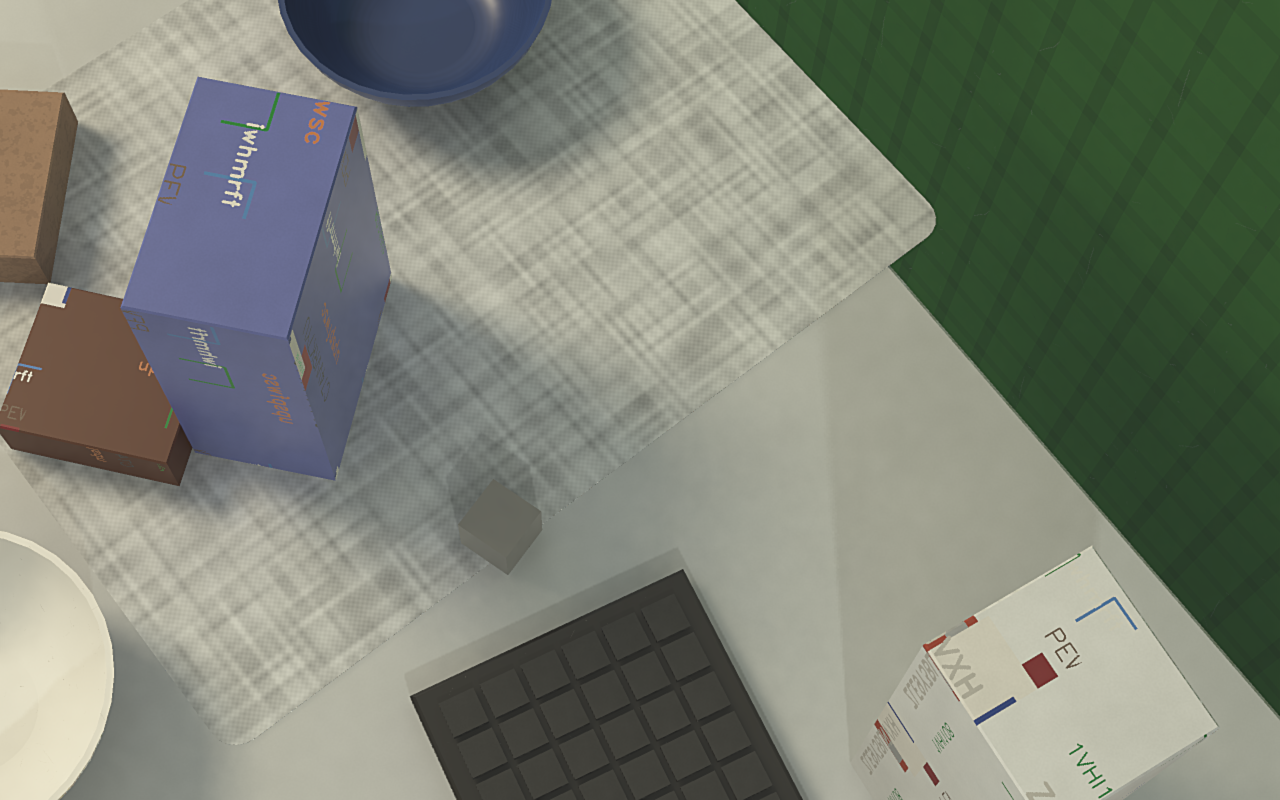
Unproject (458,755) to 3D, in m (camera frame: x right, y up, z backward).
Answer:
(-0.076, -0.149, -0.820)

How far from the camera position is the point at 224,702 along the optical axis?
0.839 m

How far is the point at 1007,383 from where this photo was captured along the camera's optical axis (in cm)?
163.6

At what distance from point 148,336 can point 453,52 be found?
26.7 cm

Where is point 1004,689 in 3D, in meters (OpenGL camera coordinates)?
(0.121, -0.096, -0.652)

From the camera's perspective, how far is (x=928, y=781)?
73.6 cm

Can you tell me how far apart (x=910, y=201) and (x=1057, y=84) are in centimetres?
40.6

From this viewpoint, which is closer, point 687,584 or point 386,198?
point 687,584

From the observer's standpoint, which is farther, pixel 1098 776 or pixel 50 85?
pixel 50 85

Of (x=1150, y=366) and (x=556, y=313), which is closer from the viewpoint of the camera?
(x=556, y=313)

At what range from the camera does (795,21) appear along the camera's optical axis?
158.3 cm

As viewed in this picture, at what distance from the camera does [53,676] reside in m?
0.837

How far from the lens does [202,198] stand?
75.5cm

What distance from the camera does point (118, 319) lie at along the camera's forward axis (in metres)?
0.874

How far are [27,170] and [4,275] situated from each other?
0.050 meters

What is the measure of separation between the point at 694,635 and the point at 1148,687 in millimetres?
236

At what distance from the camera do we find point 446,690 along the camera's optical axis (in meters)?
0.830
